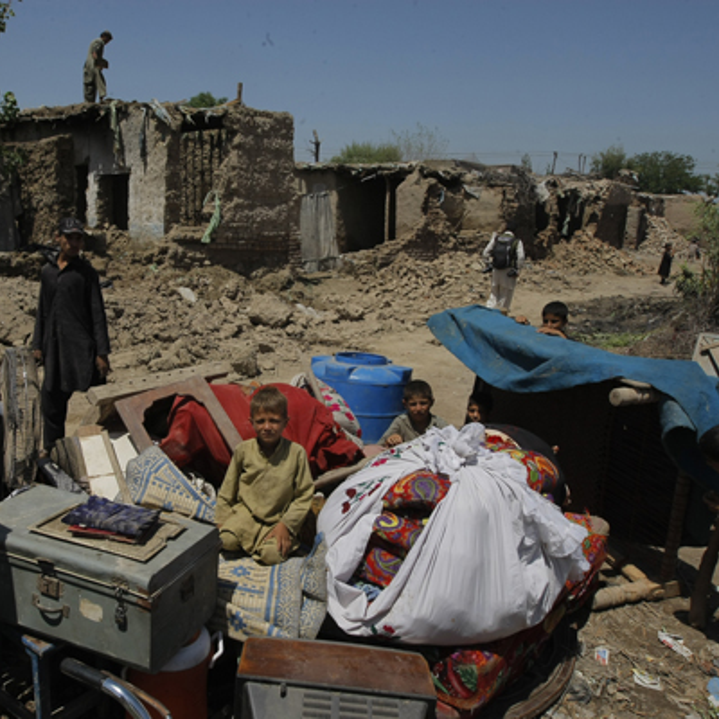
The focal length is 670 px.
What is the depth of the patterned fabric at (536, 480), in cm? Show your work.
Edge pixels: (511, 449), (560, 506)
Physical span ~ 36.9 cm
Apparent span = sqrt((560 - 511)**2 + (506 - 449)**2) = 75 px
Depth = focal length * physical span / apparent span = 670 * 36.9 / 75 = 329.6 cm
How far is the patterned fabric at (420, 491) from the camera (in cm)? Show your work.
Edge pixels: (387, 490), (447, 493)
Physical span ~ 25.0 cm
Apparent span = sqrt((447 - 387)**2 + (493 - 490)**2) = 60 px
Depth = focal length * physical span / apparent span = 670 * 25.0 / 60 = 279.2 cm
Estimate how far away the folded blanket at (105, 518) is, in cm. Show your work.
Edge pixels: (67, 511), (156, 524)
Physical span ~ 32.3 cm
Apparent span = sqrt((156 - 67)**2 + (524 - 511)**2) = 90 px
Depth = focal length * physical span / apparent span = 670 * 32.3 / 90 = 240.5 cm
